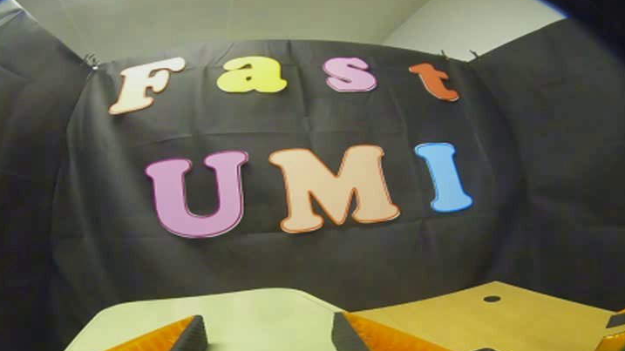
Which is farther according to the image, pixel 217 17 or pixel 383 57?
pixel 217 17

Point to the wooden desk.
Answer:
[495,323]

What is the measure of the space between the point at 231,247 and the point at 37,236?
28.64 inches

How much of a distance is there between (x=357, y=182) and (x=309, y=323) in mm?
714

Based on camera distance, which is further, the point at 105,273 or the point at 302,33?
the point at 302,33

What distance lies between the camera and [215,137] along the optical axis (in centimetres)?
84.4

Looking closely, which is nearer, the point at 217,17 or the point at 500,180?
the point at 500,180

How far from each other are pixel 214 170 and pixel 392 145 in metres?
0.600

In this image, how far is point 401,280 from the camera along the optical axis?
818mm

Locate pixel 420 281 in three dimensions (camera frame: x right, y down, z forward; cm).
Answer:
(38.6, 39.2, 82.1)

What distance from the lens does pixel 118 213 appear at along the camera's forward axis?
0.723m

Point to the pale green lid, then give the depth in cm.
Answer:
(251, 332), 15.5 cm

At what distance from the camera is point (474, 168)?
2.899 ft

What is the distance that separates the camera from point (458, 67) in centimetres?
101.2

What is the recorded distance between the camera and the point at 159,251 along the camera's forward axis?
0.719 meters

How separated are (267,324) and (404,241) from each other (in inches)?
29.80

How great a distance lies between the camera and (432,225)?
0.854m

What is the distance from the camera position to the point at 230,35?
2054 mm

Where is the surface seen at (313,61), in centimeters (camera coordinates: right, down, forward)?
(2.0, -52.1, 101.2)
